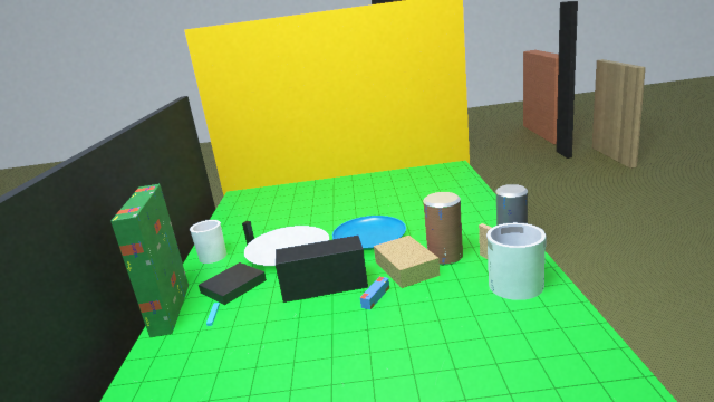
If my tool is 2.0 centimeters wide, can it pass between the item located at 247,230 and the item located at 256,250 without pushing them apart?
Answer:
nope
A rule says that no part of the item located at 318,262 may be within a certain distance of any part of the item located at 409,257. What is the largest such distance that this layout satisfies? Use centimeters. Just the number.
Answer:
3.3
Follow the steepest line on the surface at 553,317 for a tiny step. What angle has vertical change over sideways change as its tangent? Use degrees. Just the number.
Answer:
0
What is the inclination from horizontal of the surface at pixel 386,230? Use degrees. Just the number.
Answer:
2
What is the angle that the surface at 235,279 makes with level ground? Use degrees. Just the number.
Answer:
1
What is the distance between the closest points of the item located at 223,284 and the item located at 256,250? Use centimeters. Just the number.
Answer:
1.4
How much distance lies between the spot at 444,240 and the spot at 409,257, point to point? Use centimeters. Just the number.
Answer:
7.0
